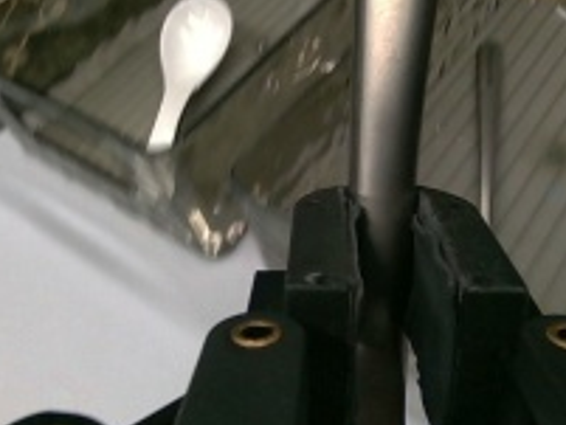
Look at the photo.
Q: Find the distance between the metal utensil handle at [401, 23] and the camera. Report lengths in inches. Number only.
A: 3.2
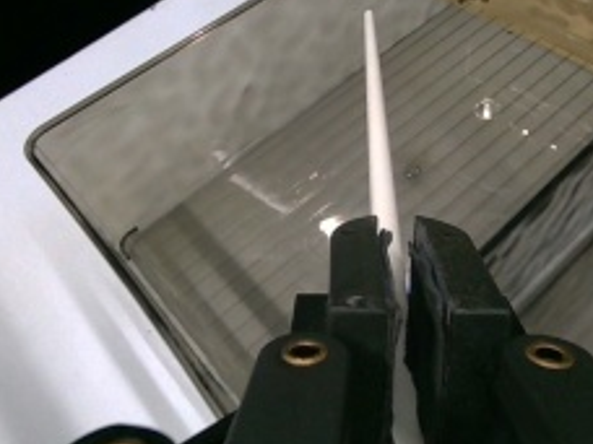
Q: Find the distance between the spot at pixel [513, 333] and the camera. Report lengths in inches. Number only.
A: 2.8
